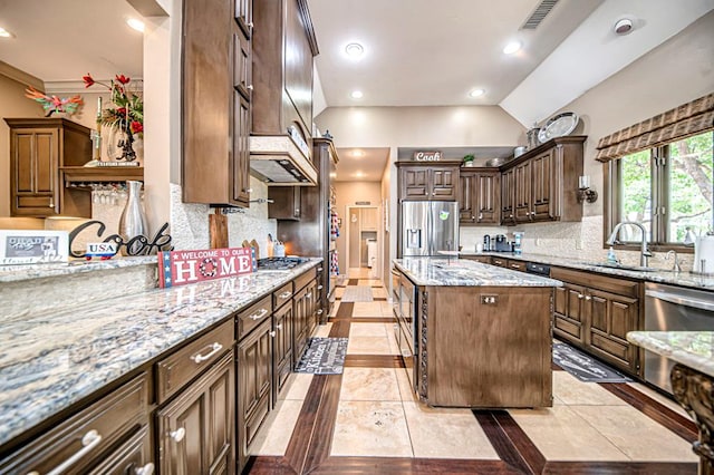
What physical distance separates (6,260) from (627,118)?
192 inches

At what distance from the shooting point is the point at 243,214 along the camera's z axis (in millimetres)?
2686

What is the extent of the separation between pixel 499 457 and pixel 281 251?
2674 mm

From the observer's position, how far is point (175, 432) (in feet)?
2.70

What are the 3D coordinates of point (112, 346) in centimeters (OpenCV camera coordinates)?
(-67, 30, 72)

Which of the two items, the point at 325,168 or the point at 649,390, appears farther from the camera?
the point at 325,168

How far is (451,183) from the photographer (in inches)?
186

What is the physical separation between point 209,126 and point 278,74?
77cm

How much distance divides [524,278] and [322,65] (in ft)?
11.8

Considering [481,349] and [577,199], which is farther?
[577,199]

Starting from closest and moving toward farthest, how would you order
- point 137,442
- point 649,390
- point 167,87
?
point 137,442 → point 167,87 → point 649,390

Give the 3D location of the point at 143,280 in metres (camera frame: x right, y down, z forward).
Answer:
(-1.15, 0.23, 1.43)

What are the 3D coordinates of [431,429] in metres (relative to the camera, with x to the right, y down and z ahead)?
(0.46, 1.19, 1.65)

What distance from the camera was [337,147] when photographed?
479cm

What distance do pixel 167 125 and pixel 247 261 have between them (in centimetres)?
101

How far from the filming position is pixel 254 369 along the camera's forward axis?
1.41 meters

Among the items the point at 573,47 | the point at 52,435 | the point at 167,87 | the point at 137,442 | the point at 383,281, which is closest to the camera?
the point at 52,435

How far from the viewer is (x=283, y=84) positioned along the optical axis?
2.13m

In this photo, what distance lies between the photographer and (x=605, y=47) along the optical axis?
2.91 metres

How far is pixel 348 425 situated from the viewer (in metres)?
1.67

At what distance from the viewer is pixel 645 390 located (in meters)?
2.06

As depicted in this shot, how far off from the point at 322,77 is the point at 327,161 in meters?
1.32

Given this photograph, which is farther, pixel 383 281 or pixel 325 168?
pixel 383 281
